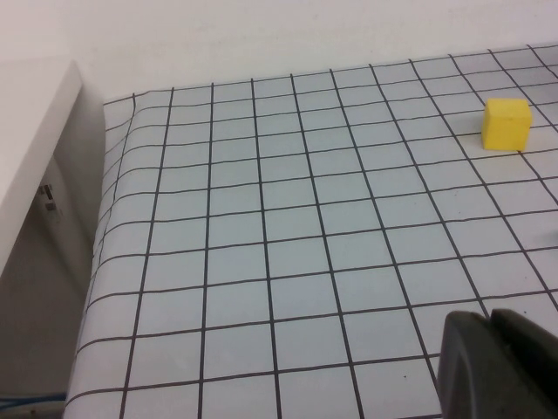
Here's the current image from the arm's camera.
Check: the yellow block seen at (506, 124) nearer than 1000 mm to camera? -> yes
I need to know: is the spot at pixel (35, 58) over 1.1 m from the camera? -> no
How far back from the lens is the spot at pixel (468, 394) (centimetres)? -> about 8.6 cm
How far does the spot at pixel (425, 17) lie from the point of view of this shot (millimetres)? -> about 683 mm
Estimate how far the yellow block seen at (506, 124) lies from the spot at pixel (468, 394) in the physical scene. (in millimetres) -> about 500 mm
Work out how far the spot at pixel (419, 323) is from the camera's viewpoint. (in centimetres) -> about 38.7 cm
